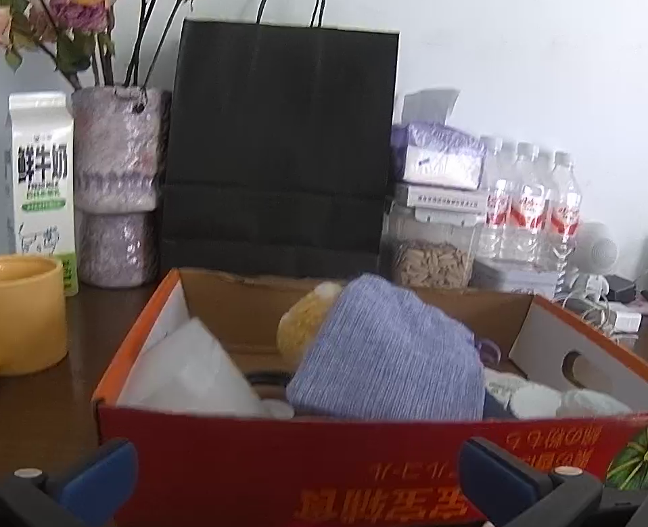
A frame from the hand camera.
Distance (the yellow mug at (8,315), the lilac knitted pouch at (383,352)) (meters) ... 0.267
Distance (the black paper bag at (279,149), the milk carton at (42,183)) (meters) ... 0.266
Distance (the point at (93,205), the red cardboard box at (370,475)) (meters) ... 0.463
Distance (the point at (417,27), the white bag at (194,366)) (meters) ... 0.604
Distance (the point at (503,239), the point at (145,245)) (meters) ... 0.473
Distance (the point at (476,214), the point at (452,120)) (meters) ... 0.180
